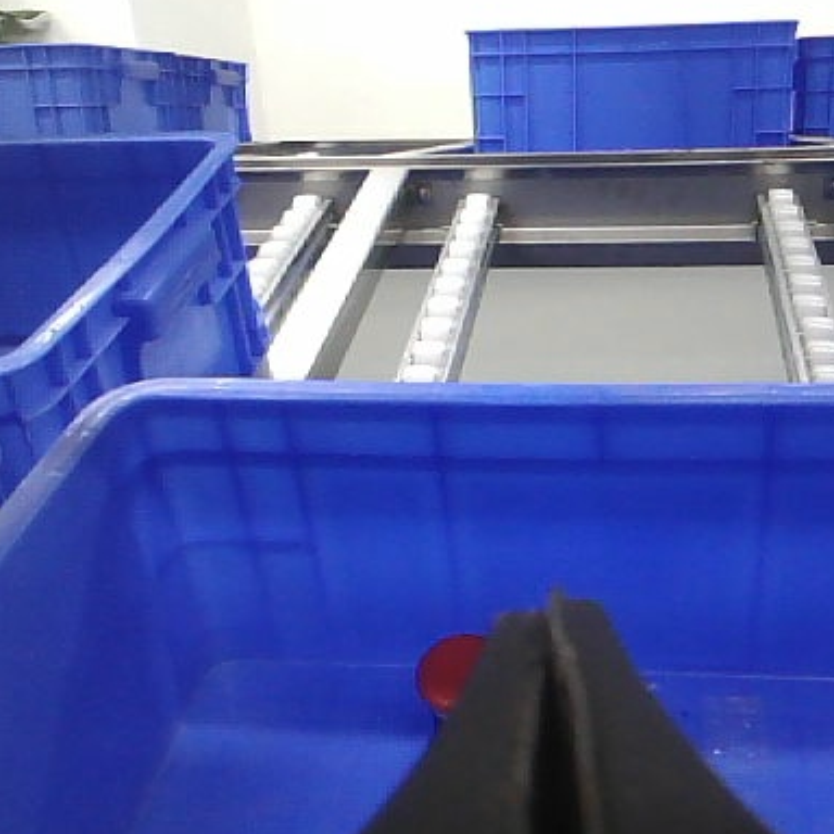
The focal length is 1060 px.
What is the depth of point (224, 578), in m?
0.490
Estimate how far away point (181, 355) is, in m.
0.626
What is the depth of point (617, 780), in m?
0.080
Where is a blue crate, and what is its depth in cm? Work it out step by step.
Location: (704, 83)
Edges: (473, 91), (790, 83)
Span in pixels = sqrt((790 - 473)^2 + (91 - 83)^2) = 317 px
Physical span ≈ 37.7 cm
Distance from the camera = focal length * physical span / span in pixels = 1060 * 37.7 / 317 = 126.1 cm
